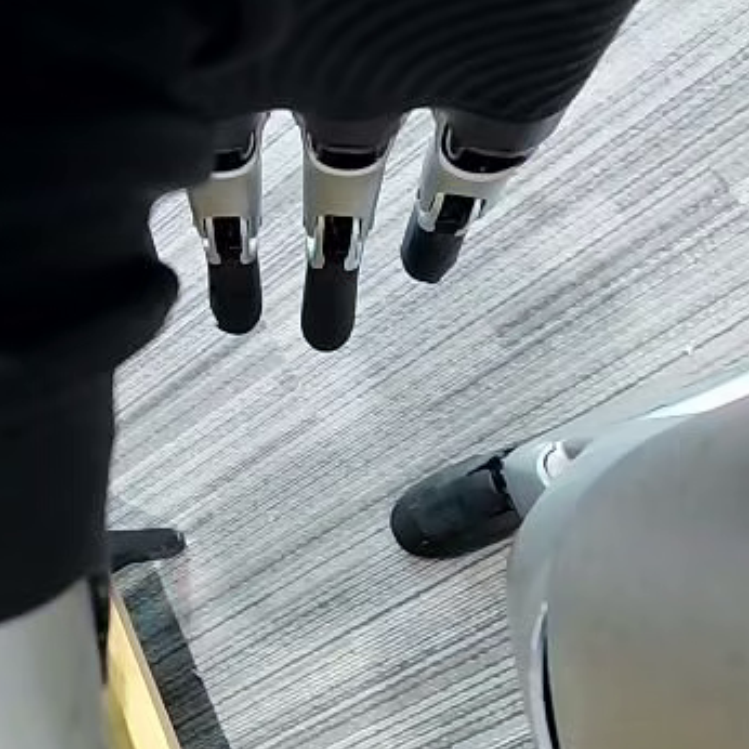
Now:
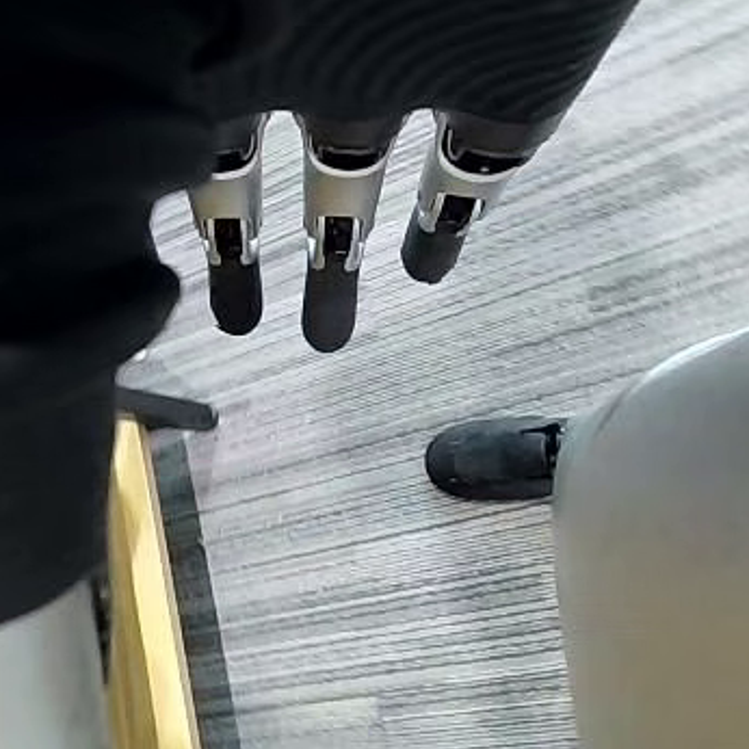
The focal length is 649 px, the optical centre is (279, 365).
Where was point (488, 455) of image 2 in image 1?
[447, 507]
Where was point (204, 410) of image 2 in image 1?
[169, 534]
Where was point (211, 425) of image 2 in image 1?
[179, 548]
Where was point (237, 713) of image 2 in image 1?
out of view
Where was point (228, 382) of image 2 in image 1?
[186, 500]
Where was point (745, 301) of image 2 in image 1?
[637, 304]
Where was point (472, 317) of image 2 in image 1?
[399, 379]
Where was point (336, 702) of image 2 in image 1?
out of view
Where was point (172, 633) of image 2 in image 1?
out of view
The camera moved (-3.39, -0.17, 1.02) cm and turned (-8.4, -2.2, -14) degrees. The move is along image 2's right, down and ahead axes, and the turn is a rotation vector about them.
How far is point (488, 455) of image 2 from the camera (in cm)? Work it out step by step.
Same point in image 1: (447, 507)
Lens distortion: small
Without the rotation = (447, 507) rotated by (8.4, 2.2, 14) degrees = (442, 450)
Disparity in x = 442 - 488 = -46 px
Pixels from centre = 442 - 279 = 163 px
Depth = (focal length * move right - pixels from centre * move ahead) / disparity = (649 * (-3.39) - 163 * 1.02) / (-46) = (-2200.11 - 166.26) / (-46) = -2366.37 / (-46) = 51.4 cm
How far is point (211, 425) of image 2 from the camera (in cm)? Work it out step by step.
Same point in image 1: (179, 548)
Lens distortion: small
Without the rotation = (179, 548) rotated by (8.4, 2.2, 14) degrees = (178, 423)
Disparity in x = 178 - 211 = -33 px
Pixels from centre = 178 - 279 = -101 px
Depth = (focal length * move right - pixels from centre * move ahead) / disparity = (649 * (-3.39) - (-101) * 1.02) / (-33) = (-2200.11 - (-103.02)) / (-33) = -2097.09 / (-33) = 63.5 cm
